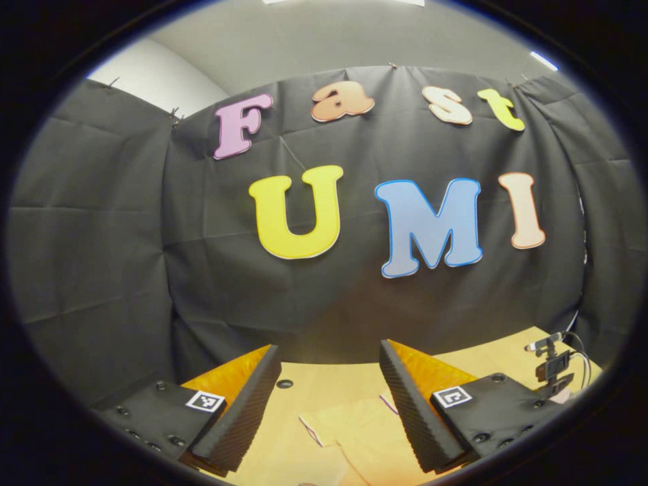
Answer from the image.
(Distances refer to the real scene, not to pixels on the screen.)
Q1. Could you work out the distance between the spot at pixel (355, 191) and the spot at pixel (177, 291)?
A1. Just about 91.6cm.

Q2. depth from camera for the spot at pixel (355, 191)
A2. 68.9cm or so.

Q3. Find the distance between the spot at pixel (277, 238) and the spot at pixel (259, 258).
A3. They're about 10.7cm apart.

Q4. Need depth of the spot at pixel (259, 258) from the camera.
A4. Roughly 74.4cm from the viewpoint.

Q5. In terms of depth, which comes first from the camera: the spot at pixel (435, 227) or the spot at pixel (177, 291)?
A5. That's the spot at pixel (435, 227).

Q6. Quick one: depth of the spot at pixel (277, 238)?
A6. Estimated at 73.0cm.

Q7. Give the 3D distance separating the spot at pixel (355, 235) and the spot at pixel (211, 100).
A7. Roughly 165.5cm.

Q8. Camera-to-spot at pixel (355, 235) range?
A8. Roughly 68.7cm from the viewpoint.

